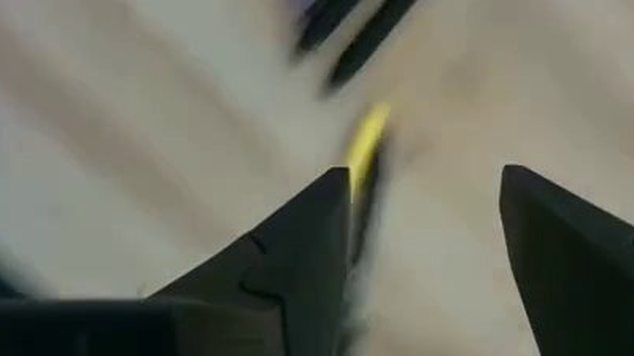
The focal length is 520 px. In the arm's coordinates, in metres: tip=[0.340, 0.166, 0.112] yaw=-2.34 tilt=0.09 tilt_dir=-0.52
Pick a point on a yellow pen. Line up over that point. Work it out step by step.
Yellow pen: pixel (364, 147)
Going straight down, the gripper lands at: (420, 78)
Gap right in the image ~ -0.024 m
Gap up in the image ~ -0.030 m
Image right, in the arm's axes = (cos(yaw), sin(yaw)) = (cos(-2.34), sin(-2.34)) = (-0.696, -0.718)
Image up, in the arm's axes = (-sin(yaw), cos(yaw)) = (0.718, -0.696)
Move = gap right * image right + gap up * image up = -0.024 * (-0.696, -0.718) + (-0.030) * (0.718, -0.696) = (-0.005, 0.038) m
New position = tip + move = (0.340, 0.166) + (-0.005, 0.038) = (0.335, 0.204) m
Length of the move = sqrt((-0.005)**2 + 0.038**2) = 0.038 m
Lined up to begin with (within 0.02 m)? 0.038 >= 0.02, so no
